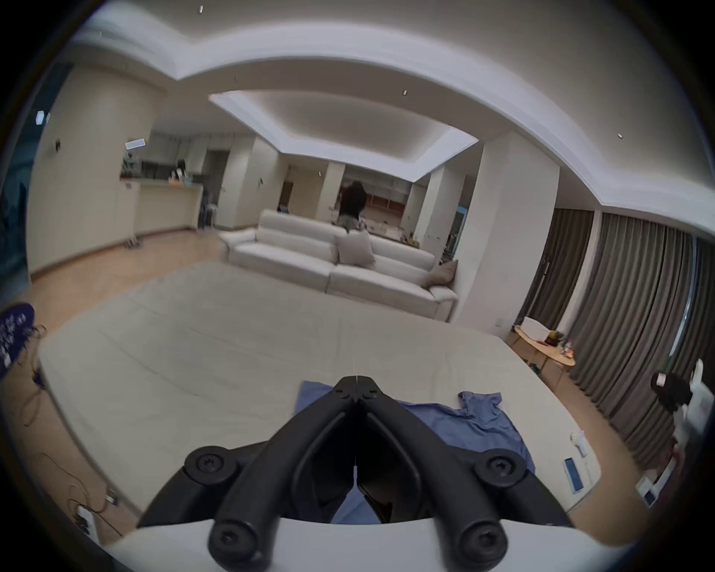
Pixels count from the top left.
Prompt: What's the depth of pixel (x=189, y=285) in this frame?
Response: 75.6 centimetres

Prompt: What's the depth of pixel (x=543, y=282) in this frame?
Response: 274.0 centimetres

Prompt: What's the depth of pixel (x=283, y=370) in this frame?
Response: 52.2 centimetres

